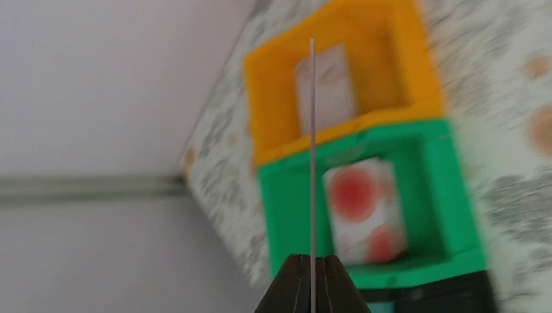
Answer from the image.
What's the depth of the point at (520, 212) in this frame? In centimetres, please.
27.7cm
How far away from the viewer does the point at (297, 2) sit? In centimetres, please.
44.9cm
Tell which is farther away: the point at (134, 231) or the point at (300, 72).
the point at (134, 231)
What's the depth to the point at (227, 147)? In centimetres, please.
53.2cm
The point at (134, 231) to the point at (243, 121), how far? In centimetres, please.
21.1cm
Let me know the depth of the point at (243, 121). In centimetres, please.
51.1cm
Are the camera and the point at (500, 234) separated by more than 60cm?
no
